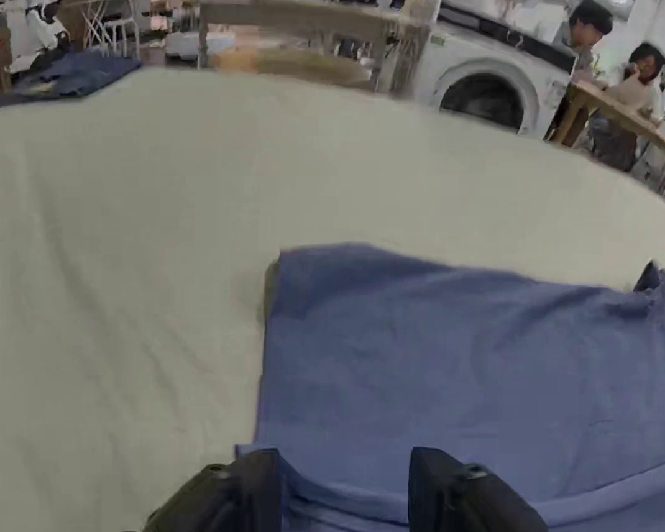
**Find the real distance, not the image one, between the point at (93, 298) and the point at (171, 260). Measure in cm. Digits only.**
7.3

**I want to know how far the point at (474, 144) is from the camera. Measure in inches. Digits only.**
24.8

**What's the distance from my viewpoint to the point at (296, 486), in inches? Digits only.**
6.5

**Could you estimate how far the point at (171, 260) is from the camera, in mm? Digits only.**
277

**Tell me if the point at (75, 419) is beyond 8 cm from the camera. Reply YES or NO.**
YES.

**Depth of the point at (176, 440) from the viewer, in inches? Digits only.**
7.0

